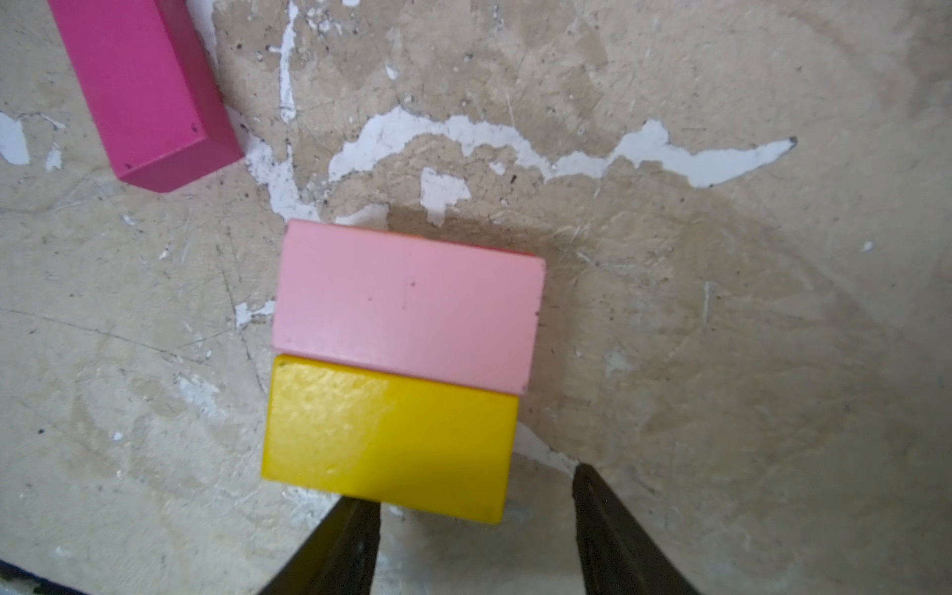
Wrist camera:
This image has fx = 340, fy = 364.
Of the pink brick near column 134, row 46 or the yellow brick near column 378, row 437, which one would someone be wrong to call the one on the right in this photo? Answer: The pink brick.
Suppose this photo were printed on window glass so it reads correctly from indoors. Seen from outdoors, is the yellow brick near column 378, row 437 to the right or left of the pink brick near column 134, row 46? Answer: Left.
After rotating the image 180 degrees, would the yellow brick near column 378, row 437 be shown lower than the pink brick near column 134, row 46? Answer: No.
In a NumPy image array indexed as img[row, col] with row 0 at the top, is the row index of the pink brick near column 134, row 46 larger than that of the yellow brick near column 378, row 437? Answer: No.
